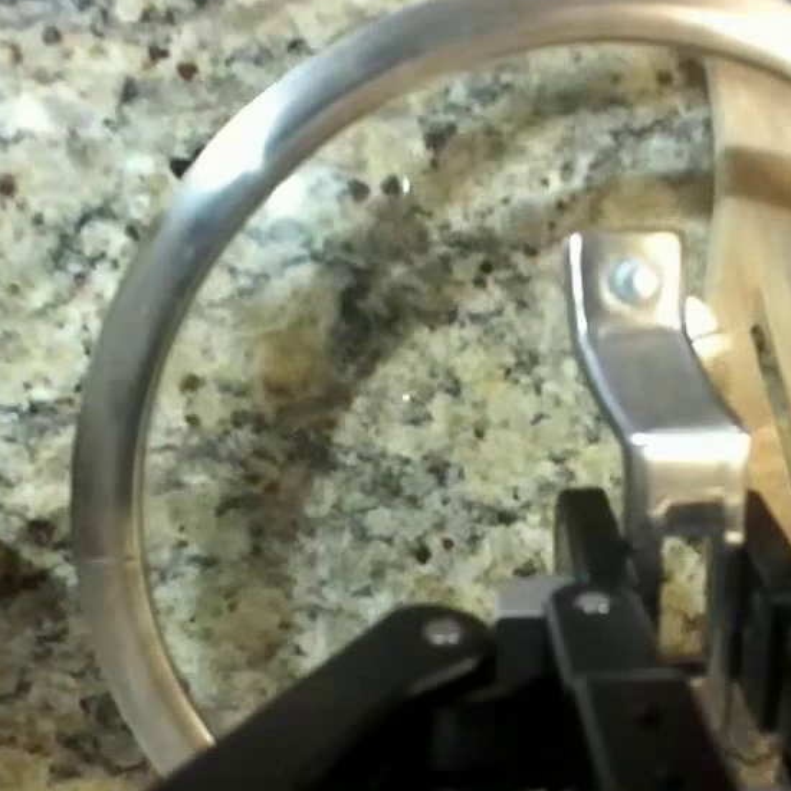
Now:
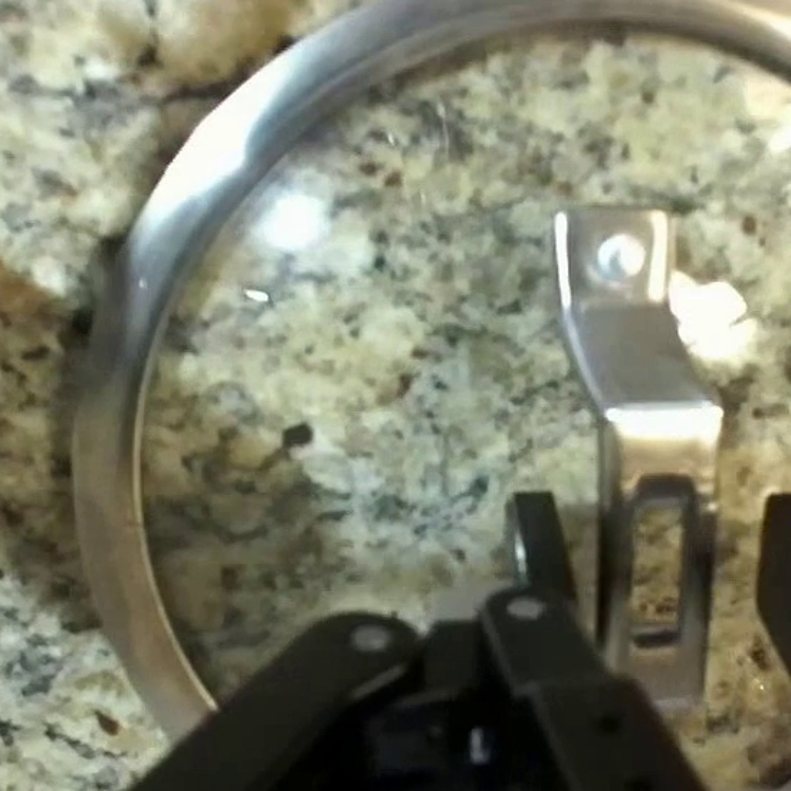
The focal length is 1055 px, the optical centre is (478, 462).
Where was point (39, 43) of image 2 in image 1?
out of view
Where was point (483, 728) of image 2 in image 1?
on the gripper
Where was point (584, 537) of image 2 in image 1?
hidden
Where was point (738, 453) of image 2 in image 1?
hidden
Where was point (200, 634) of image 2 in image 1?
out of view
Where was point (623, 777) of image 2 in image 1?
on the gripper
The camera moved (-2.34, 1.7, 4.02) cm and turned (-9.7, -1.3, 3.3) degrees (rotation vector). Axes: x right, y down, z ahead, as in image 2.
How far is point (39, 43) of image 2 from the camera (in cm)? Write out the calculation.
In image 1: out of view, so can't triangulate
Depth by eye ≈ 16.0 cm
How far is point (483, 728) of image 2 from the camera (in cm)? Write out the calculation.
In image 1: it moves with the camera, so can't triangulate
Depth by eye ≈ 11.8 cm
